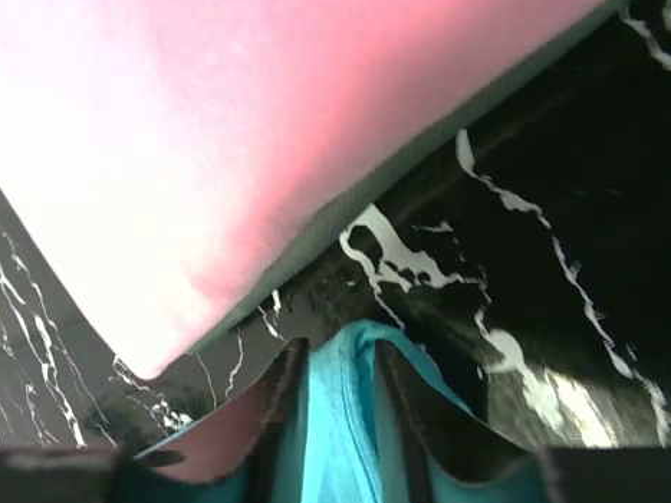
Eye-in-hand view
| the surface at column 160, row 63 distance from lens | 123 mm |
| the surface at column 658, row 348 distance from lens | 120 mm |
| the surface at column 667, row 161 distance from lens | 109 mm |
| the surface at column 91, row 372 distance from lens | 310 mm |
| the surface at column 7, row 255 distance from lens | 335 mm |
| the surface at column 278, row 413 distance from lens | 93 mm |
